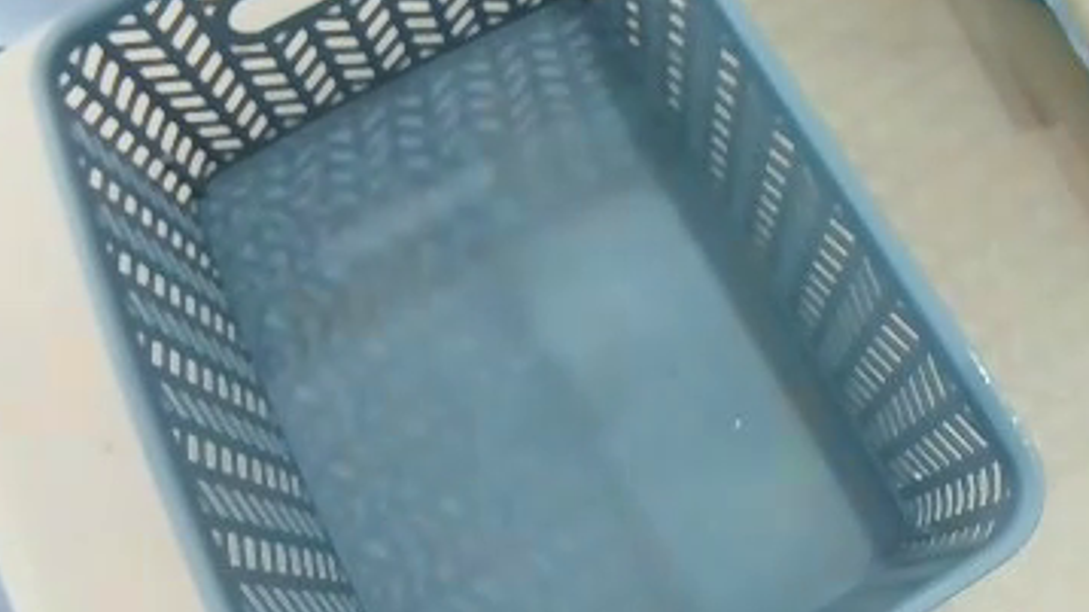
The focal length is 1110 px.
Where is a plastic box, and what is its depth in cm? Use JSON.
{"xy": [552, 394], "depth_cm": 42.6}
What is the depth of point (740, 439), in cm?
41.6
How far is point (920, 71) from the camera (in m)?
0.467
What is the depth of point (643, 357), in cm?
42.8
